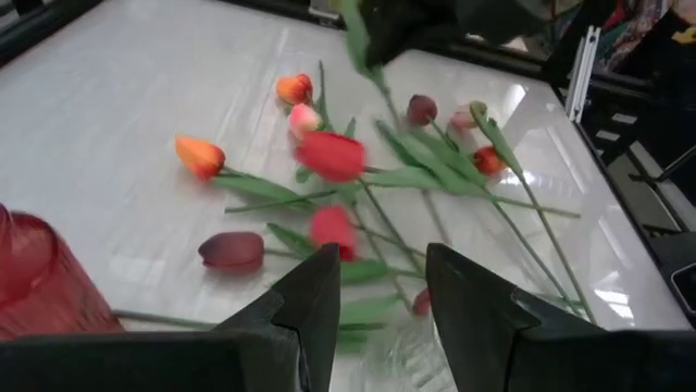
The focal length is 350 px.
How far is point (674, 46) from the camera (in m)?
2.017
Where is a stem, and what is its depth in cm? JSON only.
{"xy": [527, 188], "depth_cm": 41.7}
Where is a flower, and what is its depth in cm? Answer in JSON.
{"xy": [201, 156], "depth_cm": 30.4}
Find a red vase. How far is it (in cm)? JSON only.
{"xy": [51, 299], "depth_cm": 14.6}
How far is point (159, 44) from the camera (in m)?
0.449
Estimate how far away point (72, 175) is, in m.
0.295
